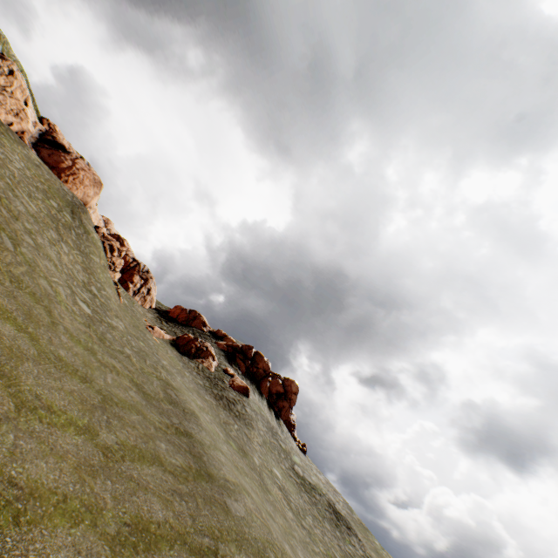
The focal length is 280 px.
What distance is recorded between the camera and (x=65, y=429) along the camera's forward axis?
8.48 metres

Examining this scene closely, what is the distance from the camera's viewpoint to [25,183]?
22328 millimetres

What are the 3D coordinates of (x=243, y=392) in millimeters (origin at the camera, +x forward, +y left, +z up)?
(32969, 4173, -13445)

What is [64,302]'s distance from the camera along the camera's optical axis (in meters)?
15.9

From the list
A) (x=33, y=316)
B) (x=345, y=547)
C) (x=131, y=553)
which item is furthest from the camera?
(x=345, y=547)

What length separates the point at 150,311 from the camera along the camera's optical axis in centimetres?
4353

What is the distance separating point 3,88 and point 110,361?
41876mm

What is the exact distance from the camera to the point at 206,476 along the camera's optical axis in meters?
12.4

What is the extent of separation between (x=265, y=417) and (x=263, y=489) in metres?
15.5

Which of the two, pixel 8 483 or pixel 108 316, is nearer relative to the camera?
pixel 8 483

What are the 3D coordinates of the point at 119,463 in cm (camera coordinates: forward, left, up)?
(914, 524, -604)

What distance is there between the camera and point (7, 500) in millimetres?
5492

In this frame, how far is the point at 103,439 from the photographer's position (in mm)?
9523

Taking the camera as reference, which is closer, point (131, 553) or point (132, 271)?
point (131, 553)

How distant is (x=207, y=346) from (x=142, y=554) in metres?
30.9

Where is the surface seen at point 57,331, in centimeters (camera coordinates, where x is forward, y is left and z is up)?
(1267, 1004, -240)

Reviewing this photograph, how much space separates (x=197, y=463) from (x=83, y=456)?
20.2 feet

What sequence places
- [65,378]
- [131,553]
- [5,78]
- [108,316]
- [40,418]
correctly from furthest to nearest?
[5,78], [108,316], [65,378], [40,418], [131,553]

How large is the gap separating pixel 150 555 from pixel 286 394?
47.6 metres

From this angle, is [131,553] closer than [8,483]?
No

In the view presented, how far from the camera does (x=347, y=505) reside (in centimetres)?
3981

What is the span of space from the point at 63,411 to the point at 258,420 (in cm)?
2495

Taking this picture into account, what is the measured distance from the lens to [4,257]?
1264cm
